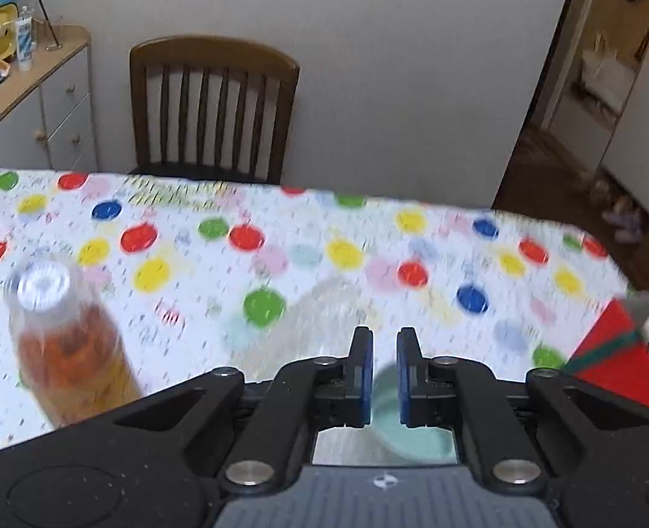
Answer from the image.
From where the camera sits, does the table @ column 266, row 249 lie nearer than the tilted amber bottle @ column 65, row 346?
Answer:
No.
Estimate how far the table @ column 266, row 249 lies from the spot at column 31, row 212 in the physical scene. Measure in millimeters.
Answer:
309
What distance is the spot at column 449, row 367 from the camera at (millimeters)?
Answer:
102
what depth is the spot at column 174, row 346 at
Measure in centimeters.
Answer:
38.8
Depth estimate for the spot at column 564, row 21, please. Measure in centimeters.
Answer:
240.4
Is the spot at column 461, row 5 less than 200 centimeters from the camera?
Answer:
Yes.
